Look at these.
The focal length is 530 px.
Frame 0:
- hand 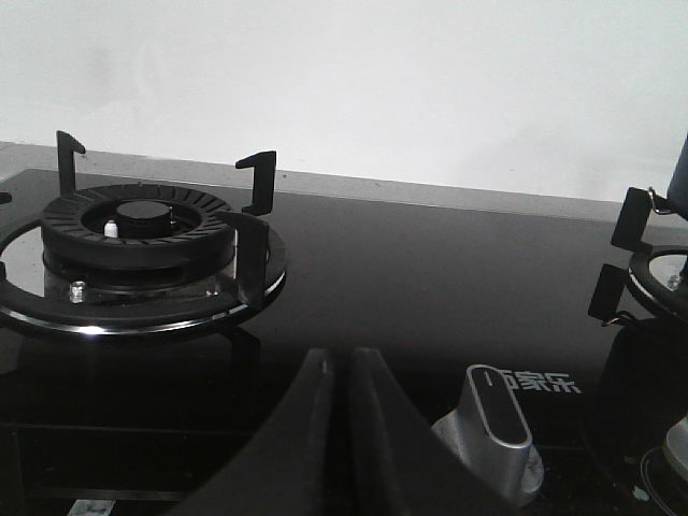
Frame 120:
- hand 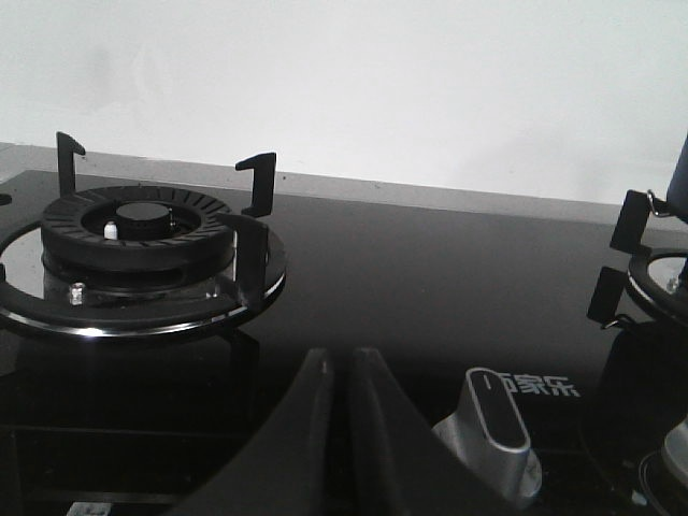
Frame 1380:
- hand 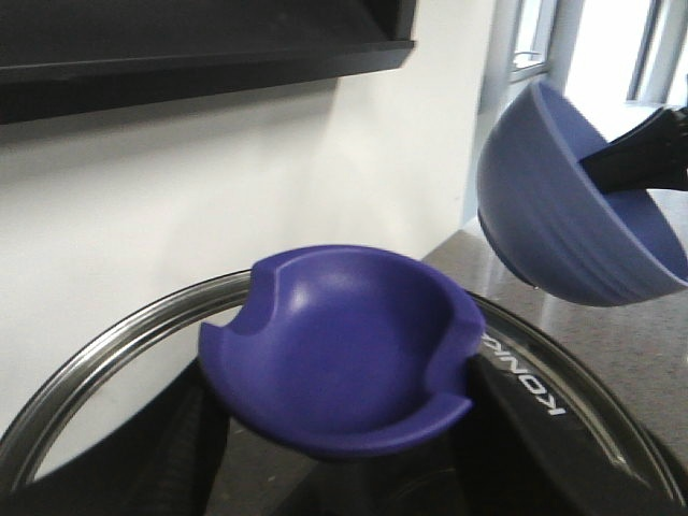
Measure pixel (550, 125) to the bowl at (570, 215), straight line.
48 mm

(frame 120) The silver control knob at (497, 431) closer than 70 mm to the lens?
nope

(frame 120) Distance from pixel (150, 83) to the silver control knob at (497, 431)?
511 mm

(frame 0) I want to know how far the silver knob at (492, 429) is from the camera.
176 mm

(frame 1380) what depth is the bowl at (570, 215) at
273 mm

